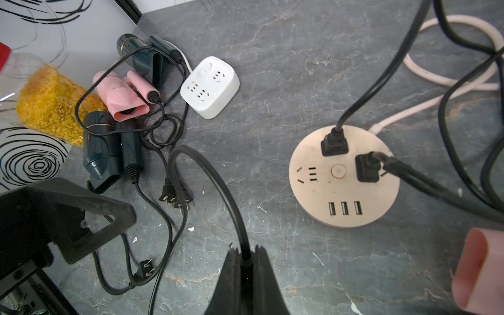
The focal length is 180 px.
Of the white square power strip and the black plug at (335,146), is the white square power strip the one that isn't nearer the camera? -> yes
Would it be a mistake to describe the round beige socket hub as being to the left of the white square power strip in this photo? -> yes
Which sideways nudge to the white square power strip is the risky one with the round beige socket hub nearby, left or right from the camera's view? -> right
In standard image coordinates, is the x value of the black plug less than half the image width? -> no
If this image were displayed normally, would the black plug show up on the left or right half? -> right
